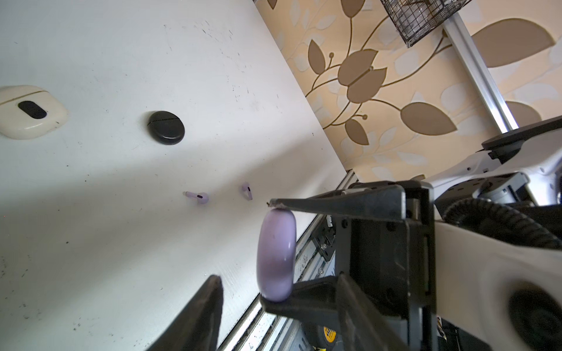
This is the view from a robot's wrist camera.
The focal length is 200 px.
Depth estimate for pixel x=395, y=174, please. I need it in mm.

approx. 695 millimetres

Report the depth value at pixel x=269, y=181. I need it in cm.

approx. 42.2 centimetres

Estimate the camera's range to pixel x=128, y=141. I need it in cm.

approx. 26.3 centimetres

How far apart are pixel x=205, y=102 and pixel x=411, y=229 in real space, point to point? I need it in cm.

approx. 38.1 centimetres

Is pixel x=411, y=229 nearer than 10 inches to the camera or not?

yes

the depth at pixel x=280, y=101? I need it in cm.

approx. 57.4 centimetres

